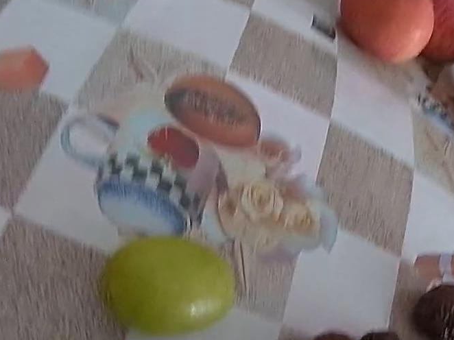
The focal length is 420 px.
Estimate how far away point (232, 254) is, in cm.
19.7
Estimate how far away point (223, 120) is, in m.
0.217
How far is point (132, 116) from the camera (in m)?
0.205
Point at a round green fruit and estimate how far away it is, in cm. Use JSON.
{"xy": [167, 284], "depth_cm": 14.8}
